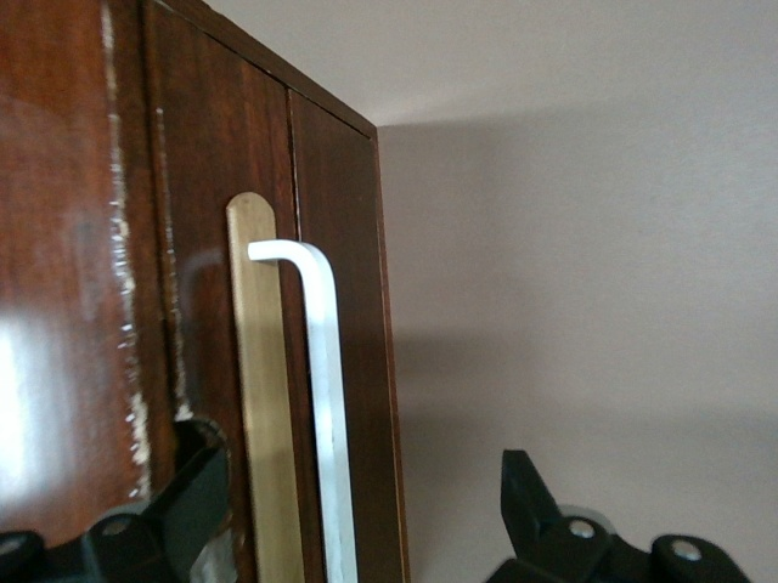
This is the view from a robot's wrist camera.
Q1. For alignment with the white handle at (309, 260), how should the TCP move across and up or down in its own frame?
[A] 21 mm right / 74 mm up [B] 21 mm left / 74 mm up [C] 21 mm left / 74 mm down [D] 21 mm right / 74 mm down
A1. B

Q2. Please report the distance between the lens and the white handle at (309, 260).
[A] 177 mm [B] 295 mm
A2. A

